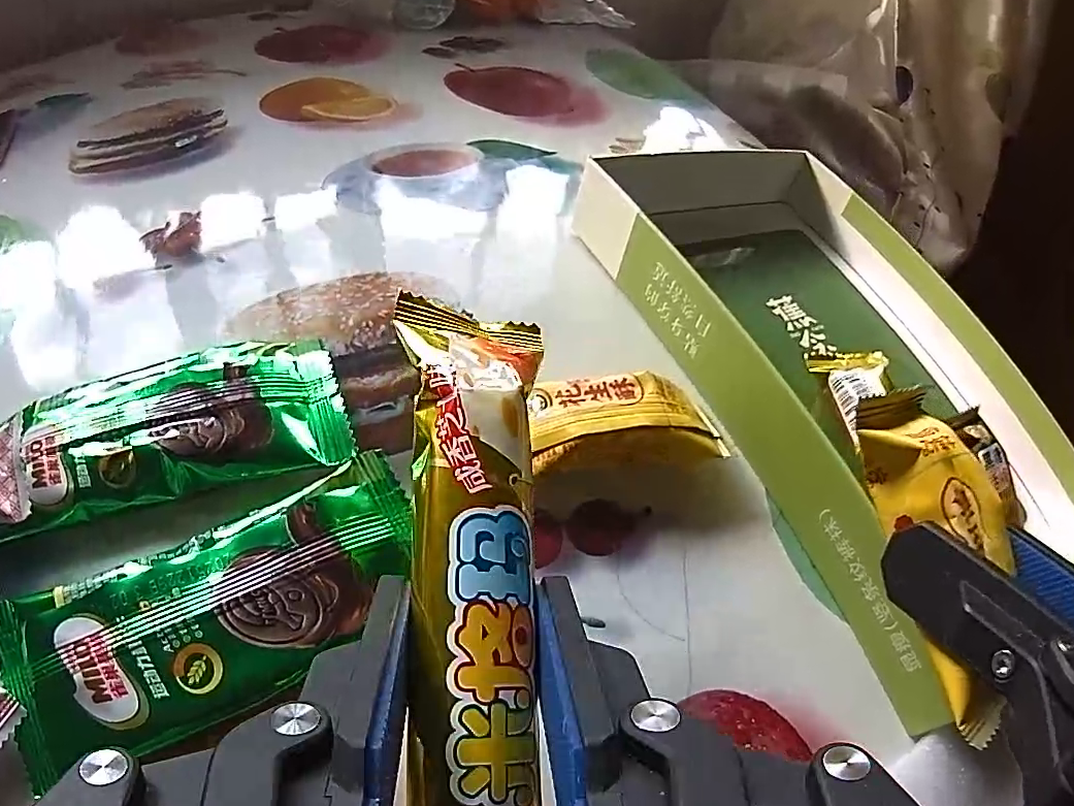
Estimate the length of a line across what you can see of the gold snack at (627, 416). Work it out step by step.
True span ≈ 2.7 cm
Endpoints: (624, 374), (631, 461)
Span in pixels = √((631 - 624)² + (461 - 374)²) = 87 px
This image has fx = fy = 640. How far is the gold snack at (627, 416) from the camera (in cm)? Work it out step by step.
Depth = focal length × true span / span in pixels = 640 × 2.7 / 87 = 19.9 cm
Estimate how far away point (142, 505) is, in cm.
16.5
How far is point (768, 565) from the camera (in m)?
0.180
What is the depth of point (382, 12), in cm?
40.1
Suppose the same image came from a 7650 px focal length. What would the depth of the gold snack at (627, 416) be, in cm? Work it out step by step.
Depth = focal length × true span / span in pixels = 7650 × 2.7 / 87 = 237.4 cm
